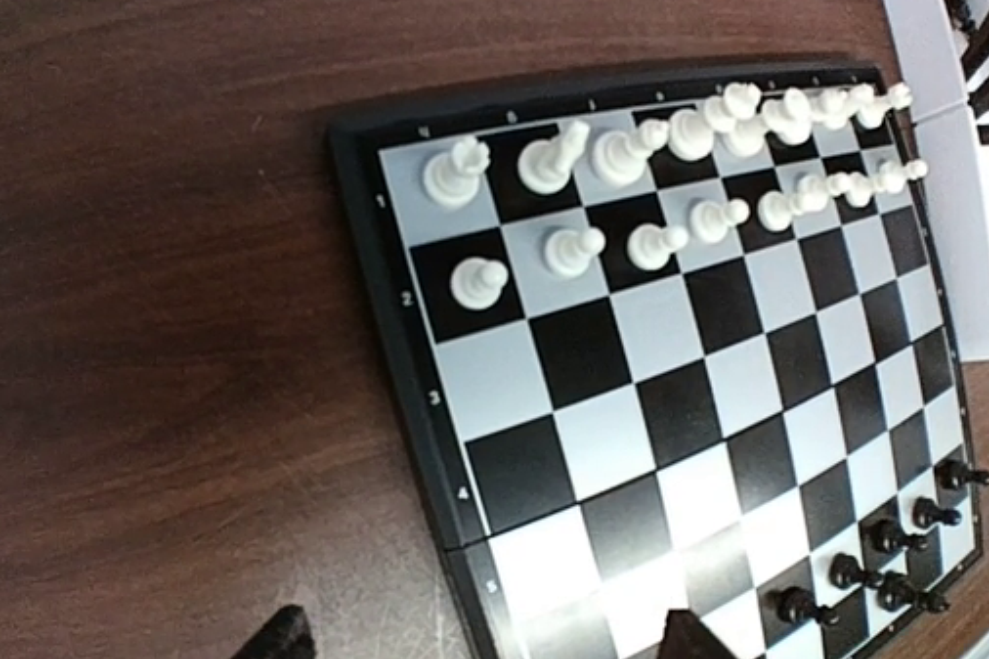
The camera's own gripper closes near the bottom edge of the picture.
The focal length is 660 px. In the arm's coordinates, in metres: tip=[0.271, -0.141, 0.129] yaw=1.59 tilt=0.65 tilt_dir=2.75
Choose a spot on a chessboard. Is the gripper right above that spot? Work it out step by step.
Chessboard: at (712, 429)
Spot straight below the gripper: (381, 519)
Offset right in the picture ≈ 0.118 m
Offset up in the picture ≈ 0.029 m
Picture right, in the arm's axes = (cos(yaw), sin(yaw)) = (cos(1.59), sin(1.59)) = (-0.019, 1.000)
Picture up, in the arm's axes = (-sin(yaw), cos(yaw)) = (-1.000, -0.019)
Move = offset right × picture right + offset up × picture up = 0.118 × (-0.019, 1.000) + 0.029 × (-1.000, -0.019) = (-0.031, 0.117) m
Goal = tip + move = (0.271, -0.141) + (-0.031, 0.117) = (0.240, -0.024) m
Distance to move = √((-0.031)² + 0.117²) = 0.121 m
Lined up (within 0.02 m)? 0.121 ≥ 0.02, so no
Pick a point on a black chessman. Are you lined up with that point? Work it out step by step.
Black chessman: at (956, 474)
Spot straight below the gripper: (381, 519)
Offset right in the picture ≈ 0.280 m
Offset up in the picture ≈ -0.003 m
Picture right, in the arm's axes = (cos(yaw), sin(yaw)) = (cos(1.59), sin(1.59)) = (-0.019, 1.000)
Picture up, in the arm's axes = (-sin(yaw), cos(yaw)) = (-1.000, -0.019)
Move = offset right × picture right + offset up × picture up = 0.280 × (-0.019, 1.000) + (-0.003) × (-1.000, -0.019) = (-0.002, 0.280) m
Goal = tip + move = (0.271, -0.141) + (-0.002, 0.280) = (0.269, 0.139) m
Distance to move = √((-0.002)² + 0.280²) = 0.280 m
Lined up (within 0.02 m)? 0.280 ≥ 0.02, so no
